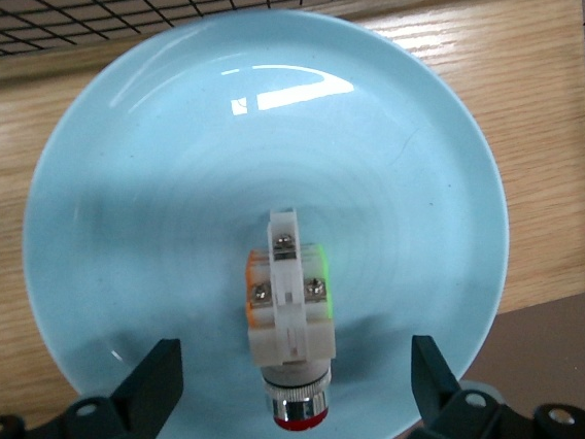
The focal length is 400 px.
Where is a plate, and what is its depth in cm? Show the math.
Position in the image: (145, 182)
Endpoints: (24, 224), (508, 224)
Size in the image = 508 - 24 = 484 px
Real size ≈ 18.5 cm
Distance from the camera = focal length · real size / size in the image = 400 · 18.5 / 484 = 15.3 cm
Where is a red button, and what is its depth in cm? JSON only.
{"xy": [288, 316], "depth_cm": 13.6}
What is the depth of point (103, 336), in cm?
16.2
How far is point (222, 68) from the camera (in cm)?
15.5
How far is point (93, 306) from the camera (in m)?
0.160
